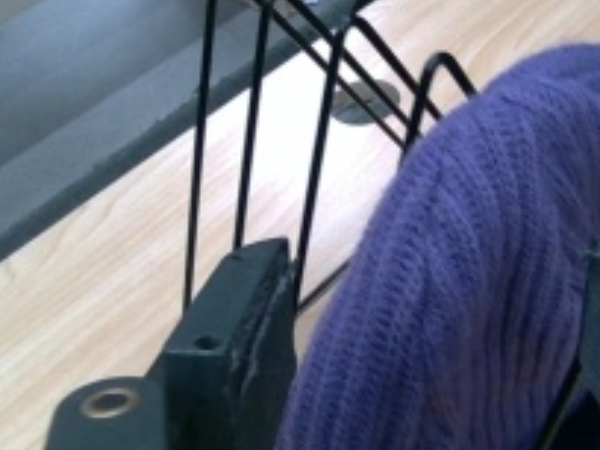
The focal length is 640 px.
From where the picture was taken, the purple knit hat at pixel (516,295) is about 140 mm away.
The picture puts the point at (157,422) at a depth of 65 mm.
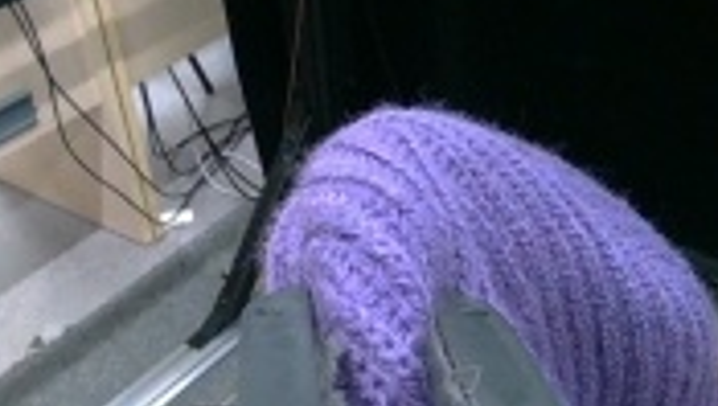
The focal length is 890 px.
From where the picture was taken, the point at (642,137) is about 1484 mm away.
The picture puts the point at (166,108) at a depth of 2154 mm.
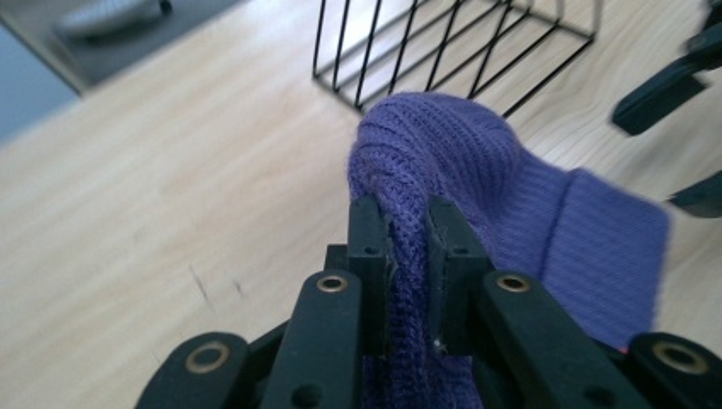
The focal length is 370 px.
From where the picture was taken, the point at (663,142) is about 253 mm away.
The picture puts the point at (123,135) at a depth of 342 mm.
